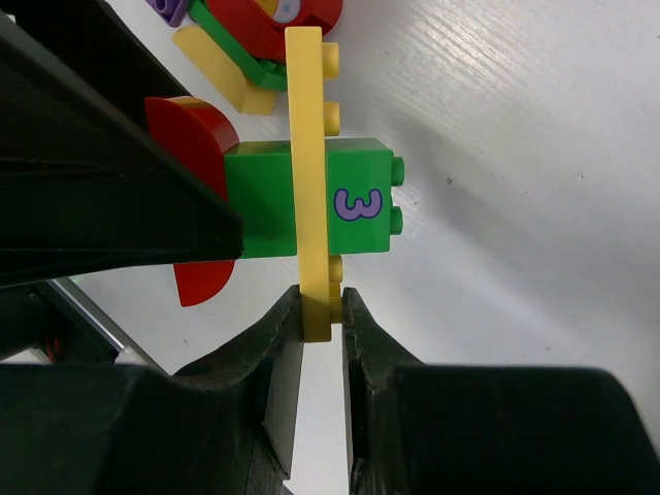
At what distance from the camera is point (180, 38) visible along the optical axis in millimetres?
234

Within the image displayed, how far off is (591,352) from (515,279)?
0.183ft

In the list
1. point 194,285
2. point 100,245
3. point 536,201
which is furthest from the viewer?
point 536,201

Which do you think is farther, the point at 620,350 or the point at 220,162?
the point at 620,350

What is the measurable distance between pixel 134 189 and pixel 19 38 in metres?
0.034

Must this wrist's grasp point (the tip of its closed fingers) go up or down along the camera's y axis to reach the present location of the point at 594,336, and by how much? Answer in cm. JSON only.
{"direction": "down", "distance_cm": 3.1}

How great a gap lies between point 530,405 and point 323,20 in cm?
22.6

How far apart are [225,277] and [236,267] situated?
0.571ft

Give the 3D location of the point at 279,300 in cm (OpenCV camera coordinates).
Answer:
(-1.8, 1.7, 12.7)

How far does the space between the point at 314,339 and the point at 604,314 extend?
0.548 feet

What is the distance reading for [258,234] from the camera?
0.402 ft

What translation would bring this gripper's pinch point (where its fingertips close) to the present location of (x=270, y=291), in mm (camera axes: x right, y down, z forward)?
(-44, 15, 144)

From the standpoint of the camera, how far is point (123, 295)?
35.9cm

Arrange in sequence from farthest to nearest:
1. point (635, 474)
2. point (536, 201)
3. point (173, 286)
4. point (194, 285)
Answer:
point (173, 286) > point (536, 201) > point (194, 285) > point (635, 474)

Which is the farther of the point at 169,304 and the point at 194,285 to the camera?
the point at 169,304

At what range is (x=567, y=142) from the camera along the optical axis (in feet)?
0.651

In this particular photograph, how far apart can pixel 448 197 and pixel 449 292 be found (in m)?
0.057

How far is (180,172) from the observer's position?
0.095 metres

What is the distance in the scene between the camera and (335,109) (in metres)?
0.117

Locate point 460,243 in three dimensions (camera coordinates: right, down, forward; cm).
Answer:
(7.0, -0.1, 23.1)

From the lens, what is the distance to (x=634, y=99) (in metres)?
0.184

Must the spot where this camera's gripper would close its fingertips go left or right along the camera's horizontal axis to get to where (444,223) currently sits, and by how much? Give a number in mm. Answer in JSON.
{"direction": "right", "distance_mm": 66}

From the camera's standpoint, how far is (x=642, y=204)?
193 mm

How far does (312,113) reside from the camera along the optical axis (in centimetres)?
11.2

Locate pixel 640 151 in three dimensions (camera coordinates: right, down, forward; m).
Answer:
(0.142, -0.044, 0.188)

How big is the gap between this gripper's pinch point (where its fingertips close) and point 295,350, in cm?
4.4

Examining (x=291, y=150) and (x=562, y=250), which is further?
(x=562, y=250)
